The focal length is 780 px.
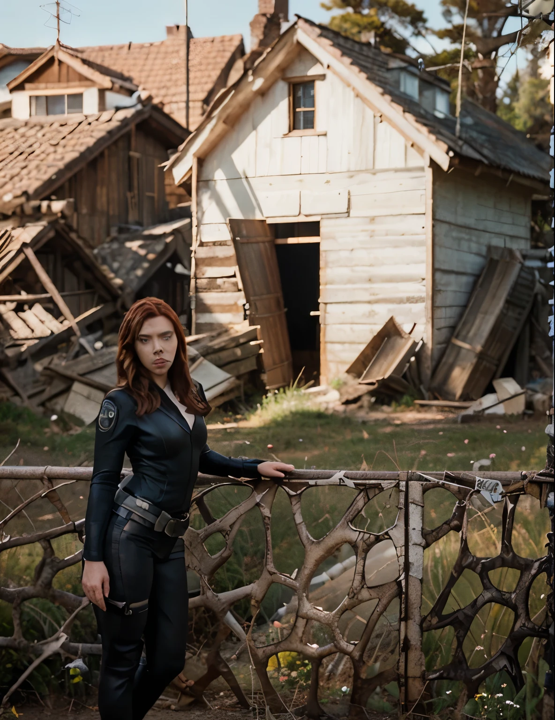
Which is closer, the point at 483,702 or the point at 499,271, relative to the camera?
the point at 483,702

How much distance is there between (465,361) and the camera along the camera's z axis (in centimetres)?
1145

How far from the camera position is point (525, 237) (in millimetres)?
14430

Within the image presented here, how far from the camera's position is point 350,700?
314cm

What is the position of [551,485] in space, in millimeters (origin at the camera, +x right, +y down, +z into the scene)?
(1010, 464, 2859)

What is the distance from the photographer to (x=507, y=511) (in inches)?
120

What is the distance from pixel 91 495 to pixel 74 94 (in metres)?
10.5

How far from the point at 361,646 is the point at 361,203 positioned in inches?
368

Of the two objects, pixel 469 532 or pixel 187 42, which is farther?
pixel 187 42

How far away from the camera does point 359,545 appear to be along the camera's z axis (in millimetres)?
3141

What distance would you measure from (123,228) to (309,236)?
3.63 meters

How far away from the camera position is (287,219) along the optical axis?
39.7 ft

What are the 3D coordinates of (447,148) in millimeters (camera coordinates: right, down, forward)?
(2362, -2934, 10758)

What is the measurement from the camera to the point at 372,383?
10883 millimetres

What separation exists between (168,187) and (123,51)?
331cm

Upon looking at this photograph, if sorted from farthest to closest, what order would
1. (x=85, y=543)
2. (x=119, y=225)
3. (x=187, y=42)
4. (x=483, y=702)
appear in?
(x=119, y=225) > (x=187, y=42) > (x=483, y=702) > (x=85, y=543)

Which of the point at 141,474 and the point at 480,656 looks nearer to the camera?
the point at 141,474

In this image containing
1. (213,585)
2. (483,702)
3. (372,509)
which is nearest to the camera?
(483,702)

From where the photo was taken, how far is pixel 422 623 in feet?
10.1

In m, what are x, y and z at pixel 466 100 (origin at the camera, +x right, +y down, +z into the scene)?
(4.00, -5.51, 16.45)

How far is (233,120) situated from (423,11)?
5.92m

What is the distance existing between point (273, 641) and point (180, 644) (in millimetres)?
1225

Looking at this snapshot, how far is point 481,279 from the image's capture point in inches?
487
